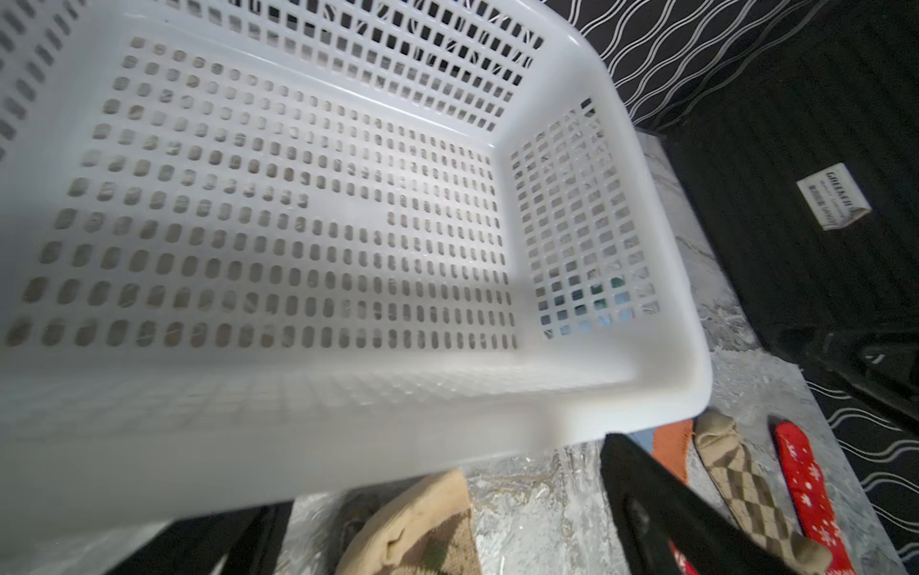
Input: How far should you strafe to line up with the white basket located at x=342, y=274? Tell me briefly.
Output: Looks like 0.066 m to the left.
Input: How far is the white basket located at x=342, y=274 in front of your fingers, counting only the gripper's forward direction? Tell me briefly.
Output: Estimated 0.110 m.
